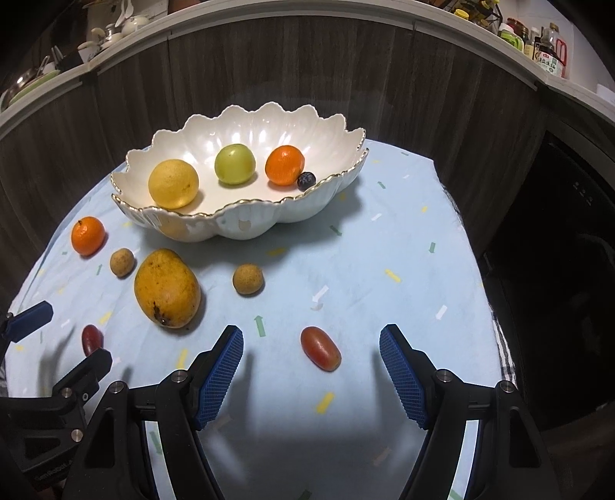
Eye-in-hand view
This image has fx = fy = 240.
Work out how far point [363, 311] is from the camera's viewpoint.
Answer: 16.2 centimeters.
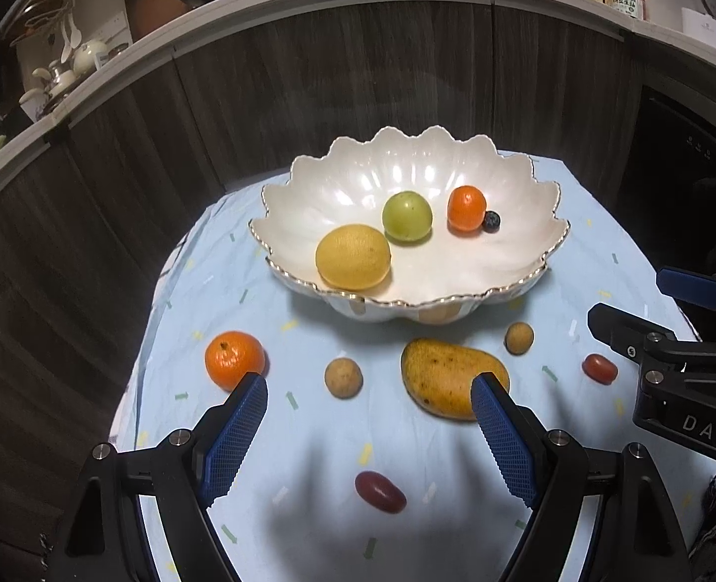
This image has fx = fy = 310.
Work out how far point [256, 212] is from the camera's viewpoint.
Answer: 38.1 centimeters.
